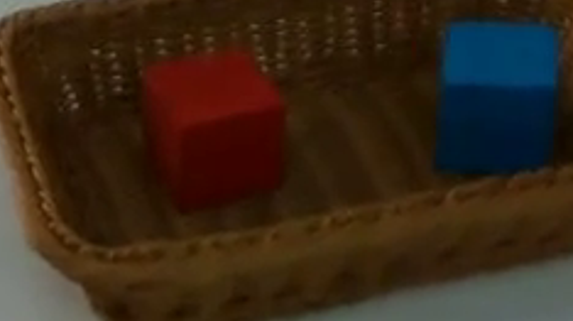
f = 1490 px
Ignore everything else; how wide is the red cube @ [209, 109]? (Unit: inches) Number only.

2.5

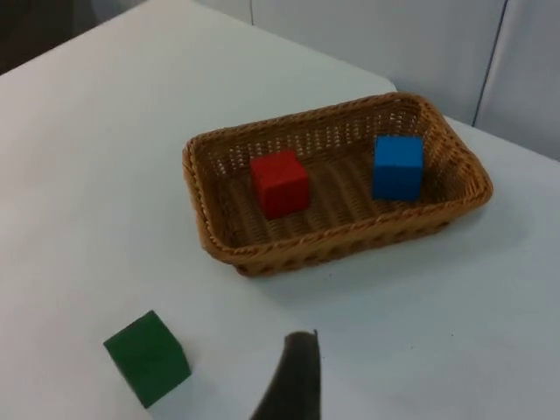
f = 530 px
Ignore everything else; how wide is the blue cube @ [399, 155]? (Unit: inches) Number only.

1.9

